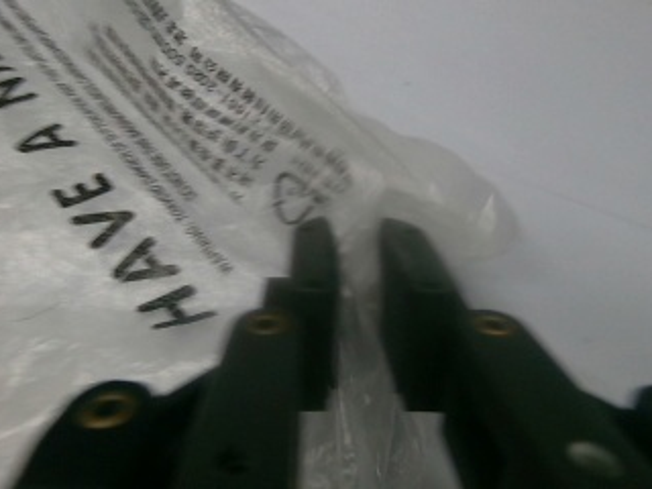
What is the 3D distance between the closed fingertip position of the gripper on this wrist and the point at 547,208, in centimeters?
5.6

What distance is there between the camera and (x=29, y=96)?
128 mm

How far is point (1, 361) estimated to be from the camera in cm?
8.6

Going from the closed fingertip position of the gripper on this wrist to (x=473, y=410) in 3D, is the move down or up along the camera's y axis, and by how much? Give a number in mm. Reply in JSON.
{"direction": "down", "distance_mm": 18}

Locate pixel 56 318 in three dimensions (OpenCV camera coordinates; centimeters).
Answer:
(-5.6, 1.5, 9.1)

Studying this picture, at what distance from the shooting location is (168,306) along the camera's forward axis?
92 mm

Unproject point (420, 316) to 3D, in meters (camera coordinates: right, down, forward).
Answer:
(0.016, 0.012, 0.076)

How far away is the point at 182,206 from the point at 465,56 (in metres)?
0.106

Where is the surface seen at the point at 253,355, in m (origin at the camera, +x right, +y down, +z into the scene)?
(-0.011, 0.016, 0.065)

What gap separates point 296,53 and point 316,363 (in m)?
0.102

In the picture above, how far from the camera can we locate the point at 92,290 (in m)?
0.094

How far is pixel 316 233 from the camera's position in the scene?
0.096 metres

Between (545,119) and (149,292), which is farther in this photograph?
(545,119)

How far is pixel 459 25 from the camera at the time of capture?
0.154m

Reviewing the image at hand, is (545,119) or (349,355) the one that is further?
(545,119)

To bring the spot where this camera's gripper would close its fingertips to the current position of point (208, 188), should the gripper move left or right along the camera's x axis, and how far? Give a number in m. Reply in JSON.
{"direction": "left", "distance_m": 0.036}

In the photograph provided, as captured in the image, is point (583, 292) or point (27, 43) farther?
point (27, 43)

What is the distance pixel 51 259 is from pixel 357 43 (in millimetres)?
114

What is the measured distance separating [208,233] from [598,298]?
0.093 meters

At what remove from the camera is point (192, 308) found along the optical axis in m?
0.092

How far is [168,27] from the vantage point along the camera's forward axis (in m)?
0.137

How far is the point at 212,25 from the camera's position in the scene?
0.458 feet

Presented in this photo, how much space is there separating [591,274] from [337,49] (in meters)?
0.103

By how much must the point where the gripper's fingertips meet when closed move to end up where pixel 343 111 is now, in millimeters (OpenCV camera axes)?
(-2, -43, 9)

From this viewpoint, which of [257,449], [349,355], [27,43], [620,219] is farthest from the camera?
[27,43]

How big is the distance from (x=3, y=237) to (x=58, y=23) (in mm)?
90

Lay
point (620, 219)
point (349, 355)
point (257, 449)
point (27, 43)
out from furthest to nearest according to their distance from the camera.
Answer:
point (27, 43) > point (620, 219) > point (349, 355) > point (257, 449)
